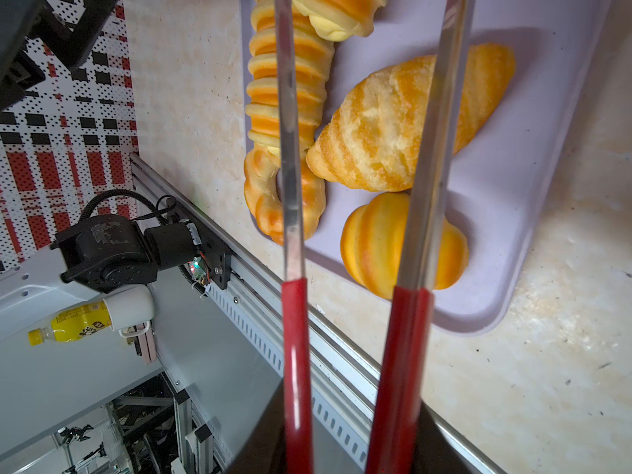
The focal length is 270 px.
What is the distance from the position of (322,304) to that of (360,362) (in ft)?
0.217

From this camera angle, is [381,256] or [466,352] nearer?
[381,256]

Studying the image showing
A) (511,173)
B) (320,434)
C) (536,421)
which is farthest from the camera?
(320,434)

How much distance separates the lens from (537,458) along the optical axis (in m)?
0.164

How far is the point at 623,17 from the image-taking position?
0.100 m

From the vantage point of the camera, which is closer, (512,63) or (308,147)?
(512,63)

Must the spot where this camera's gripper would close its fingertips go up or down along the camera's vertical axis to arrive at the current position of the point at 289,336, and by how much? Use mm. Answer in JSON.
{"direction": "up", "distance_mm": 28}

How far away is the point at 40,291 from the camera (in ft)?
1.097

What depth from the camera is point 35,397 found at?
0.748m

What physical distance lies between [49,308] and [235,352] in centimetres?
23.5

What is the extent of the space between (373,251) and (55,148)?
675mm

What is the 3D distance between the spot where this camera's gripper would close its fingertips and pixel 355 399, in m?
0.217

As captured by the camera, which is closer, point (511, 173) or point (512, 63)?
point (512, 63)

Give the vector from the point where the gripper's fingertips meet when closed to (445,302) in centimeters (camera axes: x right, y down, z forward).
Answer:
(8.4, -0.5, 8.8)

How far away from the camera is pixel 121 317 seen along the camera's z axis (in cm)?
69.6

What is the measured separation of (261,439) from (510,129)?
17.2 cm

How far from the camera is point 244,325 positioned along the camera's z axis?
415 mm

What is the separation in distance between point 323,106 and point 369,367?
0.227 metres

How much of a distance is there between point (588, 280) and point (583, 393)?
0.214 ft

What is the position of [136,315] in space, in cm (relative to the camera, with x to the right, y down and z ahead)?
(-44.1, 18.3, 72.2)

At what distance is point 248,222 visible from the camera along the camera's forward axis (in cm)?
35.4

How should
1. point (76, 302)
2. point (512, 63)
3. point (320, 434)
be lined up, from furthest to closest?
point (76, 302) → point (320, 434) → point (512, 63)

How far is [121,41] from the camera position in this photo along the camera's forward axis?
55.0 centimetres

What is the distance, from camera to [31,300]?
336 mm

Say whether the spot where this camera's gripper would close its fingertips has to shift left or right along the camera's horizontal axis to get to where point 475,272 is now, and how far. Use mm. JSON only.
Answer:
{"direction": "right", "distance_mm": 96}

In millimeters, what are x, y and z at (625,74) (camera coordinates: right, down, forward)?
(139, -68, 103)

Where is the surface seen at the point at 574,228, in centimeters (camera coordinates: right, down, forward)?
(13.7, -0.4, 12.6)
